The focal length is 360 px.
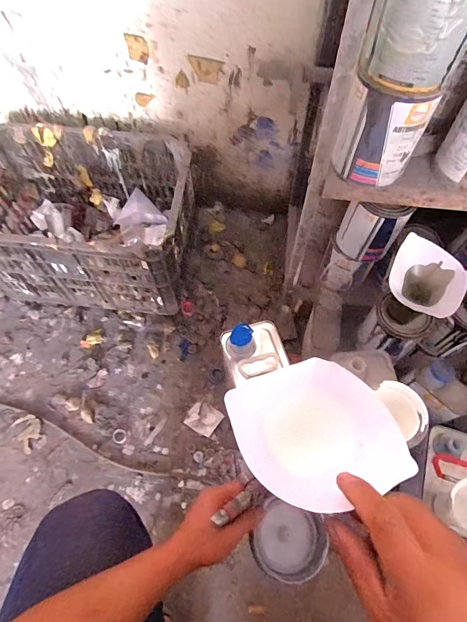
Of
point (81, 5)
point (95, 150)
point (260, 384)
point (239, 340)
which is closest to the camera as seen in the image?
point (260, 384)

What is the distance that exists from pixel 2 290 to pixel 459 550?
1.07 metres

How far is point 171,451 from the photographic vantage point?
0.78 meters

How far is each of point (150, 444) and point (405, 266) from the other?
2.037 feet

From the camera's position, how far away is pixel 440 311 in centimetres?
52.3

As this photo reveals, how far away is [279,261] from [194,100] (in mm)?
434

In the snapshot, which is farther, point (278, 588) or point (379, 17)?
point (278, 588)

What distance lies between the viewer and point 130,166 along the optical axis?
916 mm

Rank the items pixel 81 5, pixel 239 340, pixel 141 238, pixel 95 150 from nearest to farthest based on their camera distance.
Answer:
1. pixel 239 340
2. pixel 81 5
3. pixel 95 150
4. pixel 141 238

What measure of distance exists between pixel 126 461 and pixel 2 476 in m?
0.25

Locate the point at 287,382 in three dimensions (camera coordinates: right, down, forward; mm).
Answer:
(45, 60, 291)

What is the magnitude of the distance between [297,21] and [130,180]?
1.683 feet

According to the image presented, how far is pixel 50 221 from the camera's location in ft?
3.13

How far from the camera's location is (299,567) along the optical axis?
0.42m

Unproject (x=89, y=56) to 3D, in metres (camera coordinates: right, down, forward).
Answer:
(-0.300, -0.531, 0.780)

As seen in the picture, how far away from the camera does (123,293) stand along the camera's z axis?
34.24 inches

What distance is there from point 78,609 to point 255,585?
45.9 centimetres

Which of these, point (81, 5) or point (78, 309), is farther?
point (78, 309)

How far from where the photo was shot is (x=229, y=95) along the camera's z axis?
0.80 meters

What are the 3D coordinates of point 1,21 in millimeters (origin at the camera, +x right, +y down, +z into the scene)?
(-450, -562, 732)

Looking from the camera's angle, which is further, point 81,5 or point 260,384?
point 81,5

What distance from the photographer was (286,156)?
2.952 feet

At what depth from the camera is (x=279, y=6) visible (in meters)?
0.64
